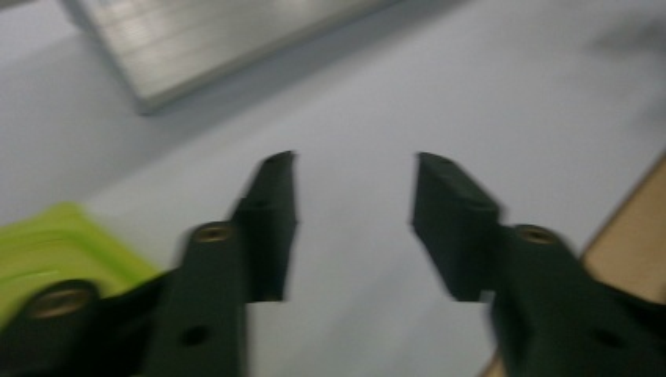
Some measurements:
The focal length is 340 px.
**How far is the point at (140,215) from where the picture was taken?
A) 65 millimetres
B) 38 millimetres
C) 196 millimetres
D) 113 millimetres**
C) 196 millimetres

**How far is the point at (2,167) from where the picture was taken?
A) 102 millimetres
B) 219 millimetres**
B) 219 millimetres

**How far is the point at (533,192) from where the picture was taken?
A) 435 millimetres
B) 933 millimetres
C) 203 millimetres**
C) 203 millimetres

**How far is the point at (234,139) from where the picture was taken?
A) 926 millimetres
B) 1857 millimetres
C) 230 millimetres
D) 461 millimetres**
C) 230 millimetres

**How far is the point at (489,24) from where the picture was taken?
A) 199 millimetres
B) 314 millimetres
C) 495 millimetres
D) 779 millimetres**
B) 314 millimetres

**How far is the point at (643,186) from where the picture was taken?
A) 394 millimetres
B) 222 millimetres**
B) 222 millimetres

